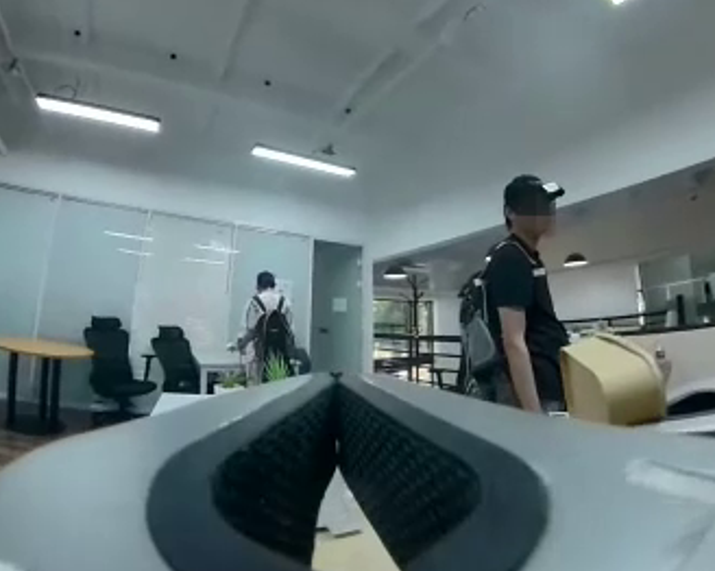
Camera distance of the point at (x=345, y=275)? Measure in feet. 18.4 feet
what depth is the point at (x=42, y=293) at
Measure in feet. 9.5 feet
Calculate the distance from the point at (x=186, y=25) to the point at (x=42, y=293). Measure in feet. 11.2 feet
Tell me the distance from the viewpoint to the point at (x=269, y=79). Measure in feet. 10.5 feet
